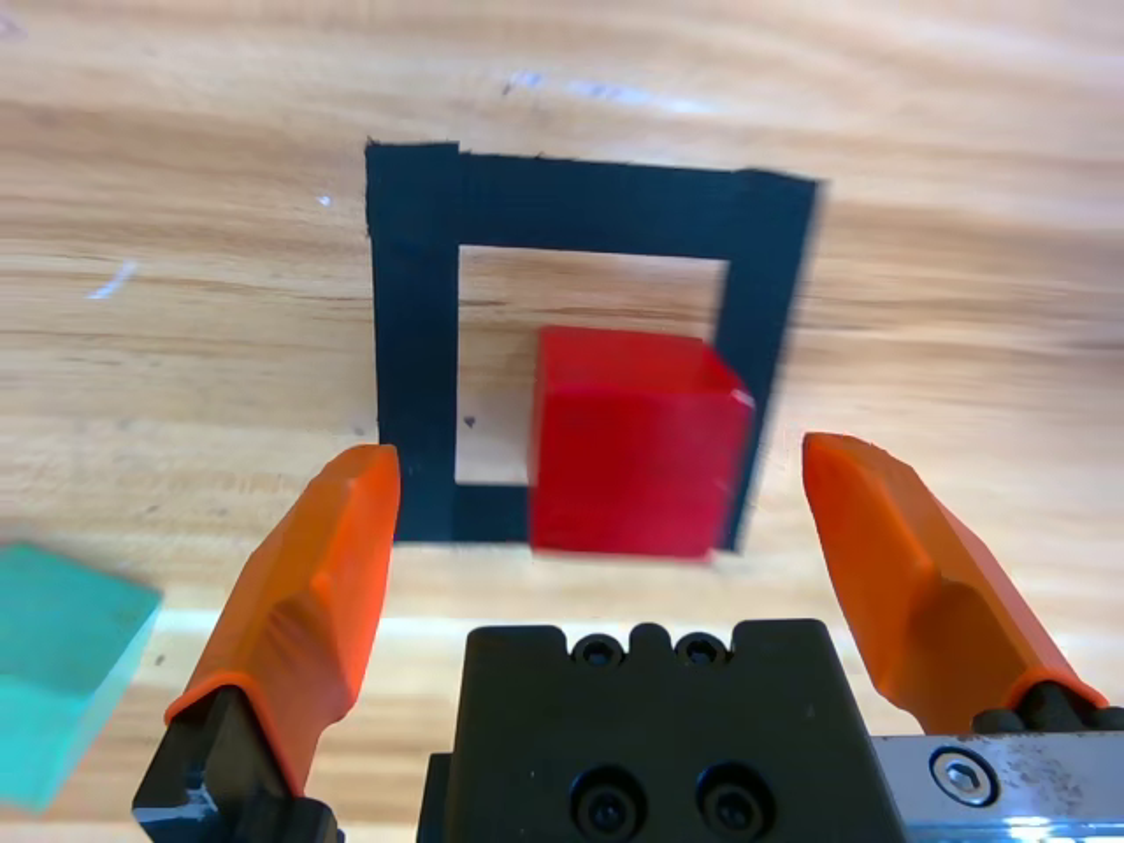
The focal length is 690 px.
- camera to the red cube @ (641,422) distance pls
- It's 134 mm away.
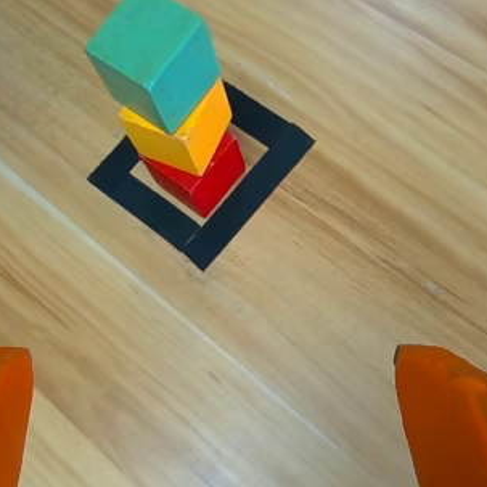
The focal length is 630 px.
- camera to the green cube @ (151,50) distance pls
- It's 272 mm away.
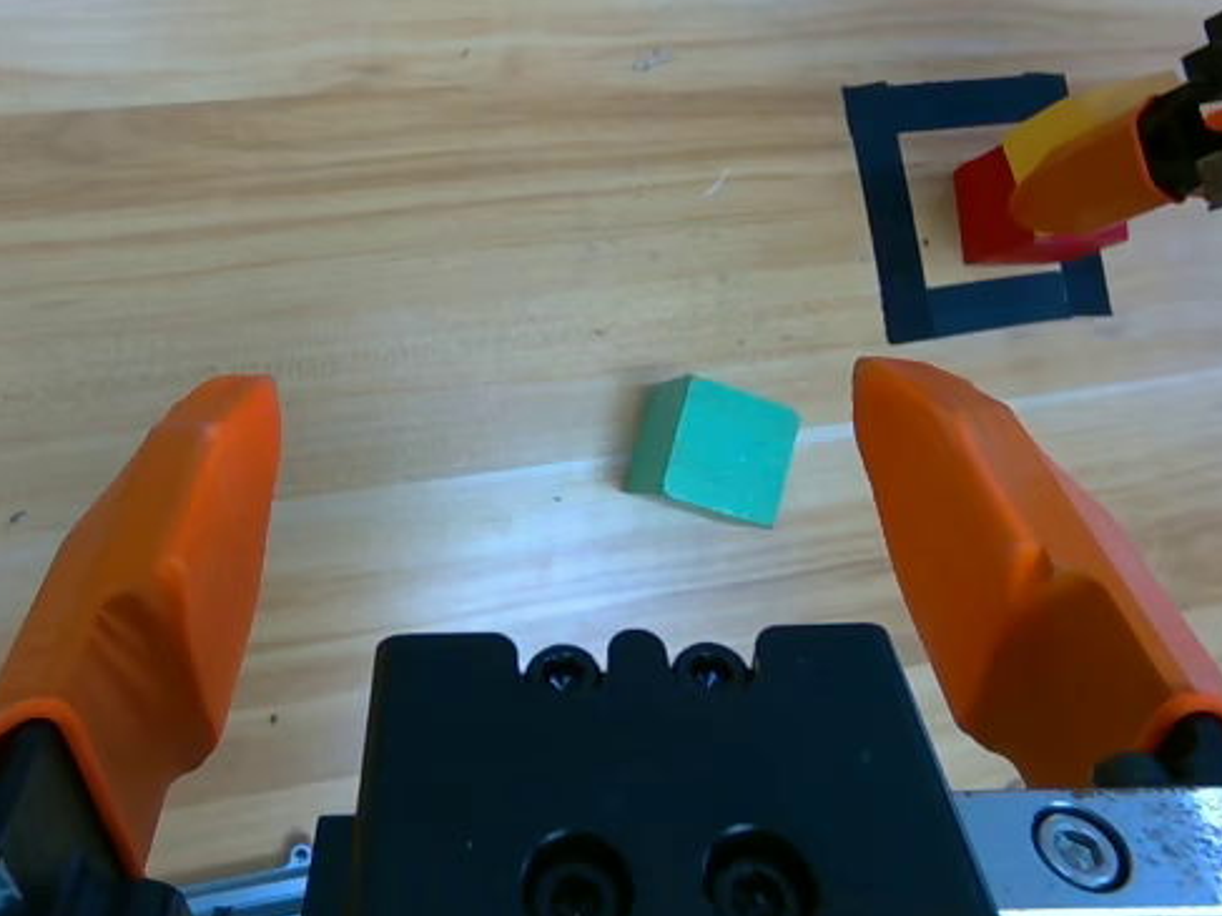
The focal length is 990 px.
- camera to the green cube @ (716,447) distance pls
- It's 316 mm away.
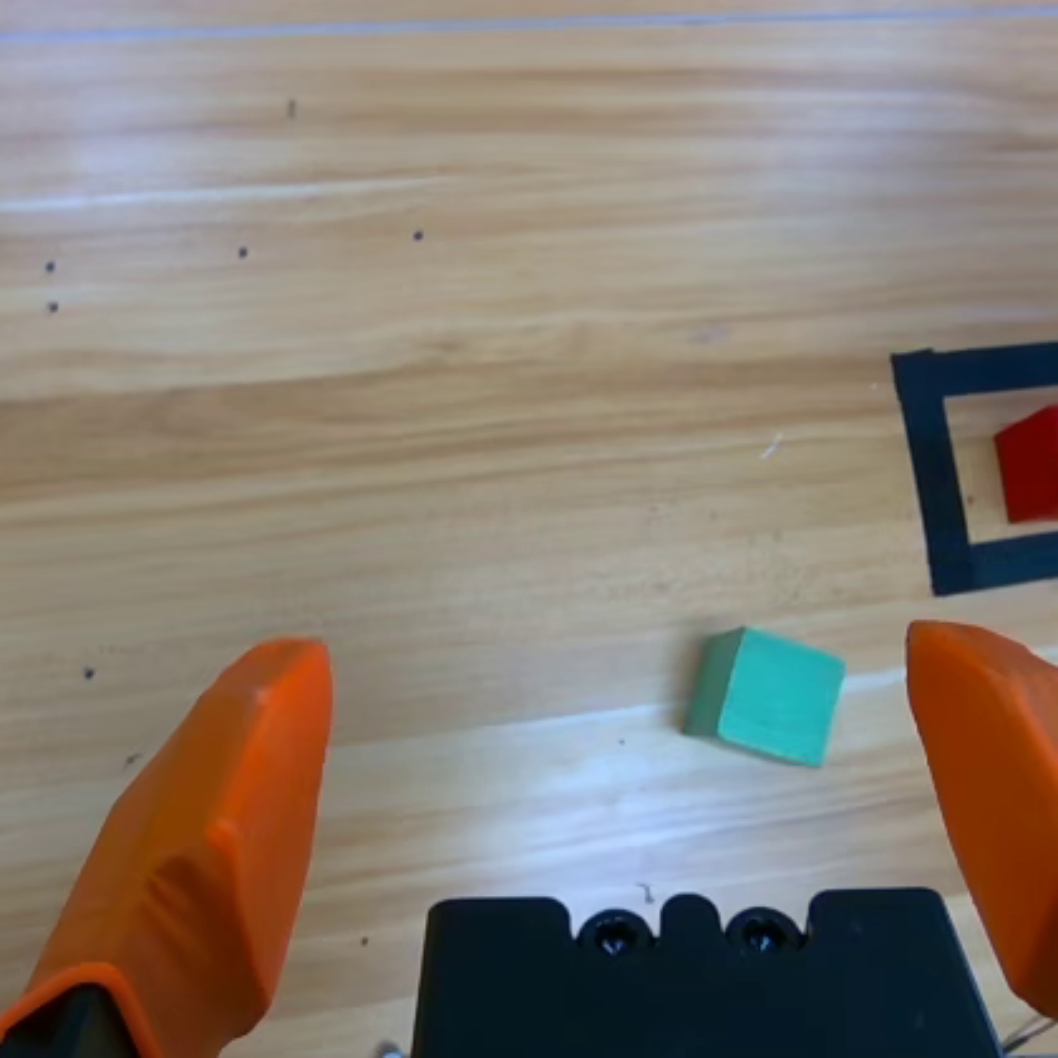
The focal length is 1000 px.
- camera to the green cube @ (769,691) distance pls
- It's 345 mm away.
